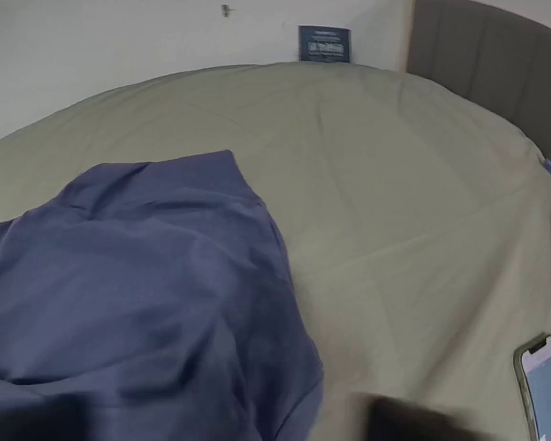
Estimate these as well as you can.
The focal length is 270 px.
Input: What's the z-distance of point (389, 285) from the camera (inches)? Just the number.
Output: 7.5
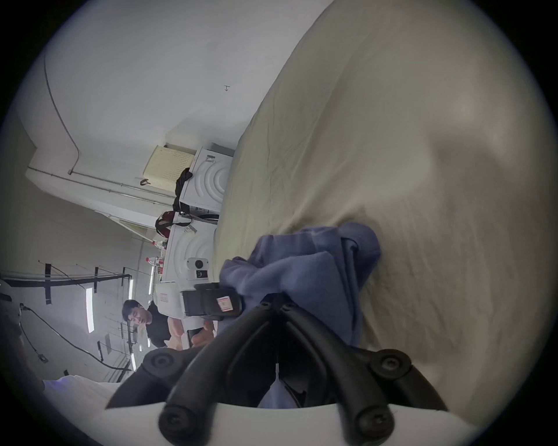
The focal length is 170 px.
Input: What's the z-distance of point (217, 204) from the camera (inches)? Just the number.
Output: 48.1
